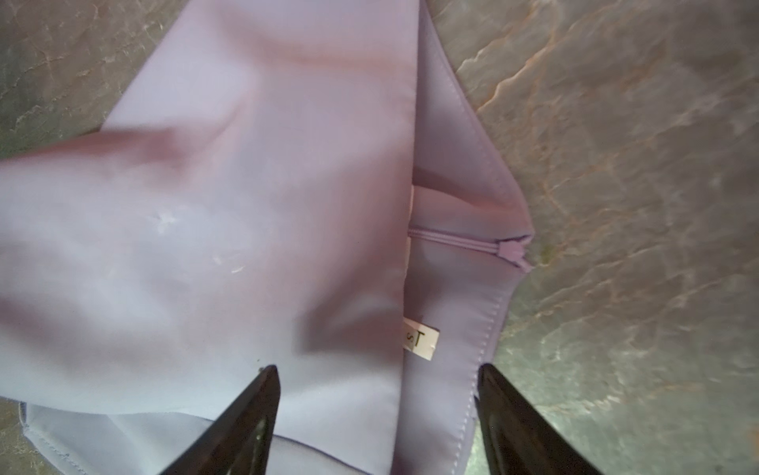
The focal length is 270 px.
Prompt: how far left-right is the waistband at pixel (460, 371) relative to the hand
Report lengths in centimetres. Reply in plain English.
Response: Lining my fingers up with the waistband at pixel (460, 371) takes a sideways move of 4.3 centimetres to the right.

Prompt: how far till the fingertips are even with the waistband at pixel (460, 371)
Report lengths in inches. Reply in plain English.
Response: The approach-axis offset between the TCP and the waistband at pixel (460, 371) is 1.2 inches.

